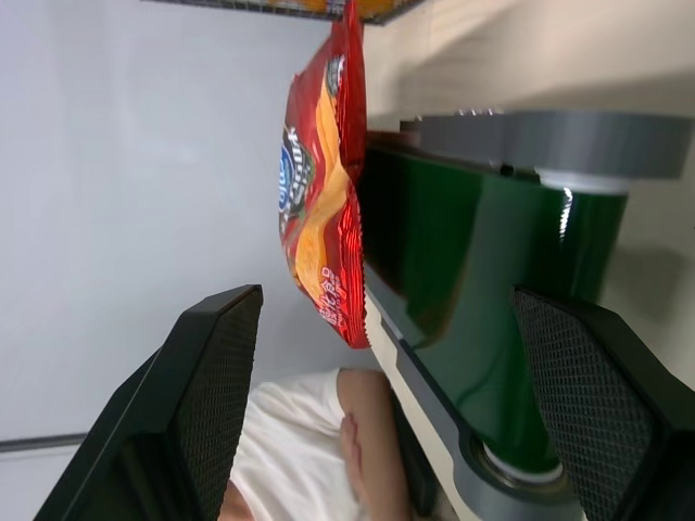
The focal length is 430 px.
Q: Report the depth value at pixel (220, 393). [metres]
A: 0.075 m
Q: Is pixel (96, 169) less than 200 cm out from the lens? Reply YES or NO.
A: YES
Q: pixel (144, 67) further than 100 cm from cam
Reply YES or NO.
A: NO
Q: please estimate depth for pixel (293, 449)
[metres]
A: 0.870 m
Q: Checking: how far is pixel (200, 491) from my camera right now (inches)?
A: 2.6 in
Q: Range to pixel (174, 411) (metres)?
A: 0.060 m
